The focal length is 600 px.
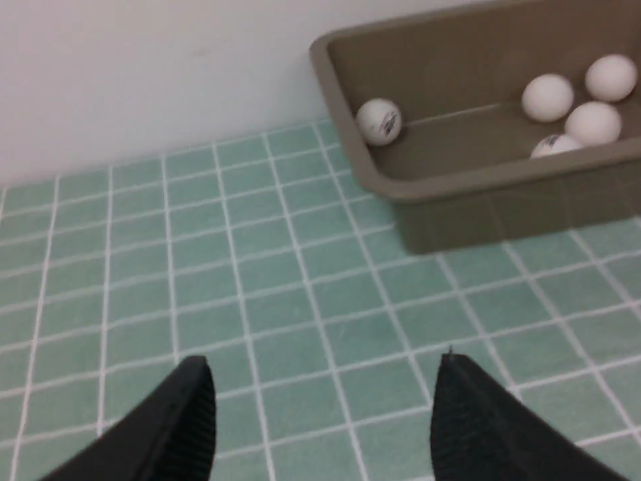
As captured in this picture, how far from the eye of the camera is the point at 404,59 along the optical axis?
532mm

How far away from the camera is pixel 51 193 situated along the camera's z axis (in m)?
0.557

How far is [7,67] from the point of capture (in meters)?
0.512

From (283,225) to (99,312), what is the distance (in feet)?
0.518

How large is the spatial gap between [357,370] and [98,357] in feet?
0.600

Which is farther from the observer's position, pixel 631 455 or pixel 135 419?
pixel 631 455

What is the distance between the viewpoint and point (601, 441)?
1.120 ft

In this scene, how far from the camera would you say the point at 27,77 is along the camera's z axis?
52.2 centimetres

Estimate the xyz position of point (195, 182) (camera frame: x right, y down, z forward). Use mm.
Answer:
(-114, -53, 549)

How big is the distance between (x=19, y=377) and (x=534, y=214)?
1.241 ft

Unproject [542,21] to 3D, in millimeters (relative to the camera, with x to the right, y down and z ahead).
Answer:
(192, -190, 531)

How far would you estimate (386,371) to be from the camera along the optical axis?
0.388 meters

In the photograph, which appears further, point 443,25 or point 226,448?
point 443,25

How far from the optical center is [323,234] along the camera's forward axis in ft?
1.583

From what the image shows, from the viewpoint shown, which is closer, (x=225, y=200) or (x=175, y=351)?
(x=175, y=351)

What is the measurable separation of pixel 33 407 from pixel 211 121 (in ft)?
1.018

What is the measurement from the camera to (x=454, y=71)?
0.548 m

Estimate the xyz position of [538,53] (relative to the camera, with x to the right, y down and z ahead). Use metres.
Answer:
(0.196, -0.168, 0.551)

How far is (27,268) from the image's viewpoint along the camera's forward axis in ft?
1.612

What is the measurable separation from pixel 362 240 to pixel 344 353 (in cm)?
10.6

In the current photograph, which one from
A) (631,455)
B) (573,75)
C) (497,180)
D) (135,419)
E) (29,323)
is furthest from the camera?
(573,75)

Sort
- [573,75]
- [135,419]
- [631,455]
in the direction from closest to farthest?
1. [135,419]
2. [631,455]
3. [573,75]

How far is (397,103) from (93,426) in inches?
14.61
